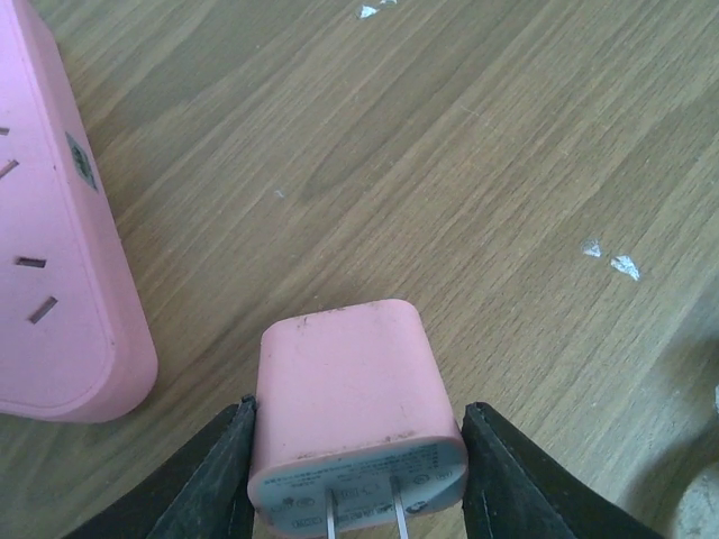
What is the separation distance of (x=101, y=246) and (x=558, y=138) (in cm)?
14.3

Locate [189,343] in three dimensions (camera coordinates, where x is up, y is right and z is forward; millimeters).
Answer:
(-21, -52, 136)

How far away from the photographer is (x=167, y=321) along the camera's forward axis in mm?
138

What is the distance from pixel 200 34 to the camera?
162 mm

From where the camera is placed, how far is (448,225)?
0.14m

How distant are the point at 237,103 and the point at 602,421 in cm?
15.3

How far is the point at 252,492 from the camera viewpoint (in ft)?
0.26

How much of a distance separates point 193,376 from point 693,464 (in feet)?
0.47

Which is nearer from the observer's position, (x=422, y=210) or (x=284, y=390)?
(x=284, y=390)

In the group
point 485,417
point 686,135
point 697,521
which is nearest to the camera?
point 485,417

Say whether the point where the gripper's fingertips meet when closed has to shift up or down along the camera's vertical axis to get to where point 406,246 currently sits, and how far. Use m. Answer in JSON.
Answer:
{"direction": "up", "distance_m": 0.043}

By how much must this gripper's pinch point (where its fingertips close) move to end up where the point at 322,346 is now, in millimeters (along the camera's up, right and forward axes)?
(19, -8, 1)

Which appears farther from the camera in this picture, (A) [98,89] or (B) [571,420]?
(A) [98,89]

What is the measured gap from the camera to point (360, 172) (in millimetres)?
145

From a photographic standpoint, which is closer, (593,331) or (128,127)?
(593,331)

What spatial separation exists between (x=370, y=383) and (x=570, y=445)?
0.07 m

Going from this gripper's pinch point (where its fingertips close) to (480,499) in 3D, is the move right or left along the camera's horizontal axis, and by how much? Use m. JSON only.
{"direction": "right", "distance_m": 0.021}

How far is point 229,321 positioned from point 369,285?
44mm

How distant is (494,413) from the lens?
3.33 inches

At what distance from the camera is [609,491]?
0.387ft

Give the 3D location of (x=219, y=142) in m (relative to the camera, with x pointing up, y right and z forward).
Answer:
(0.045, -0.047, 0.151)

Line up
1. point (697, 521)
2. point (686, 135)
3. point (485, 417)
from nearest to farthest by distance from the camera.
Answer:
point (485, 417) → point (697, 521) → point (686, 135)

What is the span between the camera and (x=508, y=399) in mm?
125

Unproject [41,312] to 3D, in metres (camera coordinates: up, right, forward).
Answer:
(-0.009, -0.078, 0.107)

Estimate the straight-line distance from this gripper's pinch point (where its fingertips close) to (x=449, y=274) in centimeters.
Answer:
5.9

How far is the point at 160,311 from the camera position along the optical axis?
13.8 cm
